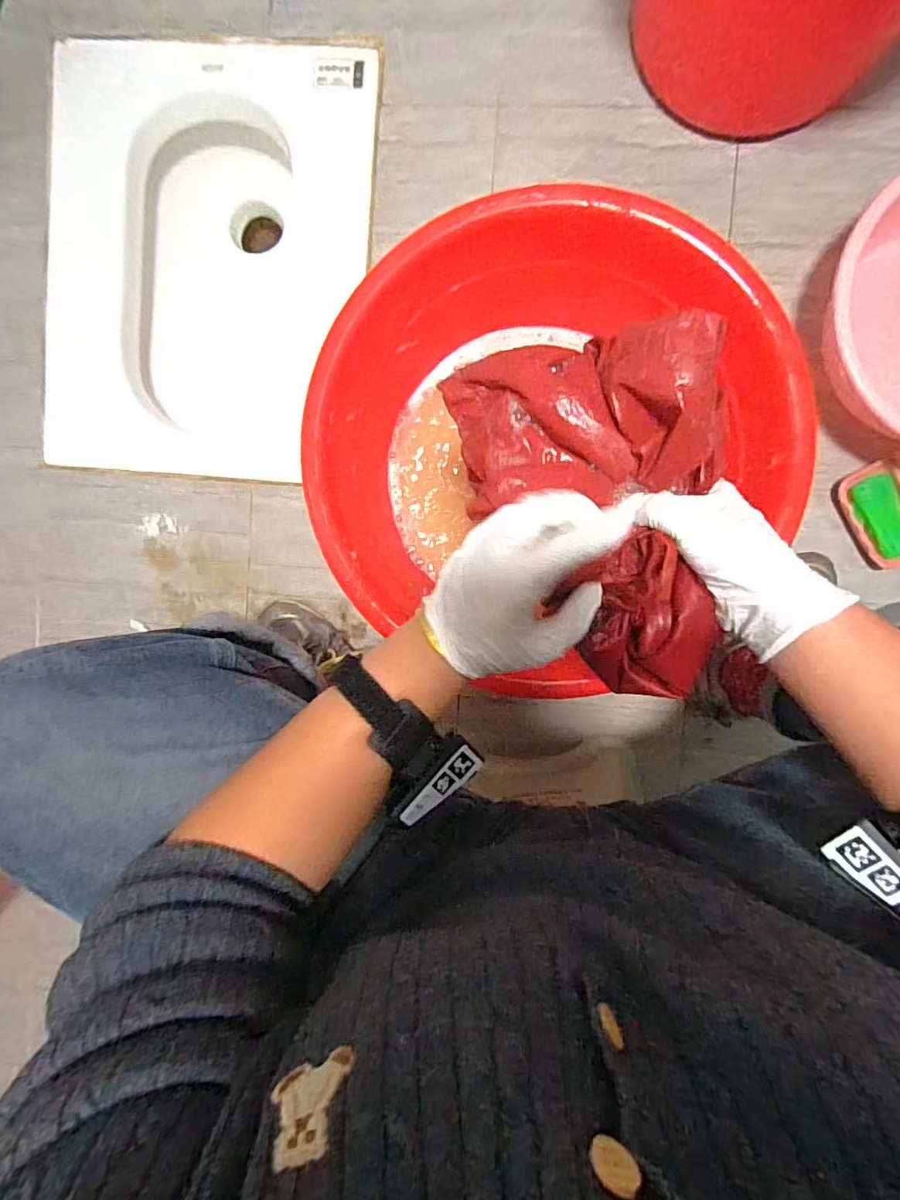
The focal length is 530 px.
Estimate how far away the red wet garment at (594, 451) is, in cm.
33.2
